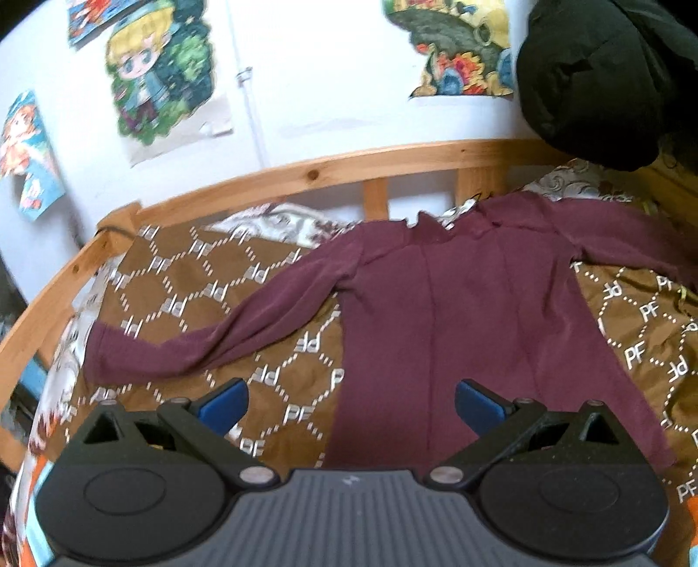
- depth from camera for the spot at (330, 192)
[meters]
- Close to 0.593 m.
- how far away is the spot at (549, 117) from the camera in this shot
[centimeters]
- It's about 32.4 cm away.
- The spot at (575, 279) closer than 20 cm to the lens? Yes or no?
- no
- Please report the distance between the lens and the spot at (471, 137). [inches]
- The depth is 22.8 in.
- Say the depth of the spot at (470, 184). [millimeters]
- Roughly 579 mm from the viewpoint.
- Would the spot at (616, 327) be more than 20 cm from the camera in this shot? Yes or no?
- yes
